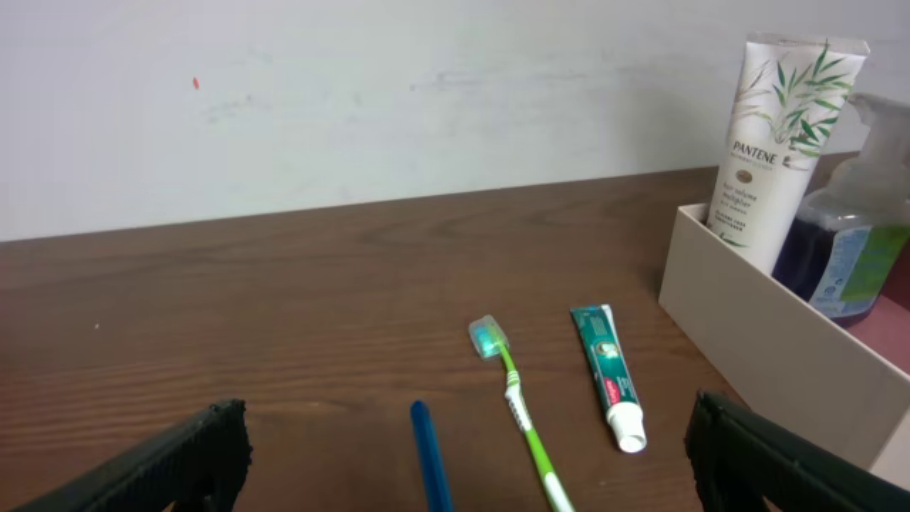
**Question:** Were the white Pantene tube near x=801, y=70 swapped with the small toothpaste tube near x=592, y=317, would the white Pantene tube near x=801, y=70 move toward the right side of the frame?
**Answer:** No.

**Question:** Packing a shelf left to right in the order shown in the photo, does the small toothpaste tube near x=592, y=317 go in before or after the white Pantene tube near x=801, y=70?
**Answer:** Before.

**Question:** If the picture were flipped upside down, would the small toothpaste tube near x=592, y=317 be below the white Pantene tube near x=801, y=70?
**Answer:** No.

